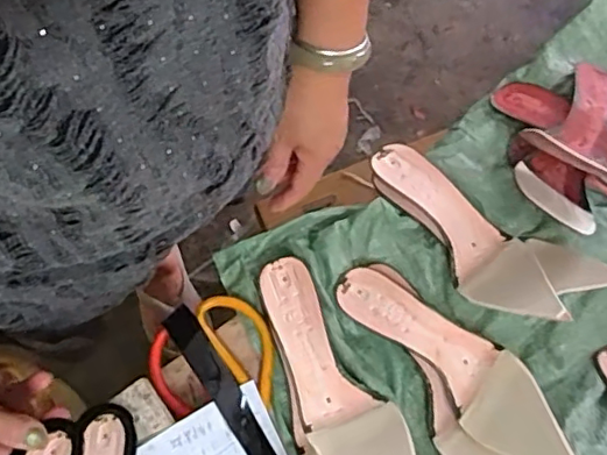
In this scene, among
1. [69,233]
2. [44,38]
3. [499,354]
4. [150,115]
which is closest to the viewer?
[44,38]

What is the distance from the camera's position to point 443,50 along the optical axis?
4.865ft

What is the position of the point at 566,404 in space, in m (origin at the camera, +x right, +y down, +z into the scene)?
(0.225, 0.149, 0.592)

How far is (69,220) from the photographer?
297 millimetres

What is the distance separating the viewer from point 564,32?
27.28 inches

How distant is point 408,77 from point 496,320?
95.3 cm

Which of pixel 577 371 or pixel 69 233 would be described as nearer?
pixel 69 233

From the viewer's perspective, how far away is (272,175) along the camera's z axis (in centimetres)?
53.6

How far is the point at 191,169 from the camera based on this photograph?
312 millimetres

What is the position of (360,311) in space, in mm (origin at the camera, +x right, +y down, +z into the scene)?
(50, 72, 600)

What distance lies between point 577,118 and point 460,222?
0.498 feet

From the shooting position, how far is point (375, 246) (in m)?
0.625

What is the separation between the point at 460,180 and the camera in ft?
2.108

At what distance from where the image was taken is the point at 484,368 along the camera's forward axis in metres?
0.595

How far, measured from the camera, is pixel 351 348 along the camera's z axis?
1.968ft

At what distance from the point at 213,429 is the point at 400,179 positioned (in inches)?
11.24

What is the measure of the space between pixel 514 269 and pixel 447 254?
0.063 m

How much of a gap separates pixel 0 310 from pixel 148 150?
0.272 m

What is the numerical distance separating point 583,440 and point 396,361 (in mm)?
156

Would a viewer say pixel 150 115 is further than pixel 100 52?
Yes

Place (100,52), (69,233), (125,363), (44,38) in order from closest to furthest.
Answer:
1. (44,38)
2. (100,52)
3. (69,233)
4. (125,363)

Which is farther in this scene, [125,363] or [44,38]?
[125,363]

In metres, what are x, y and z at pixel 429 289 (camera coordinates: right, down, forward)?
(0.115, 0.054, 0.619)
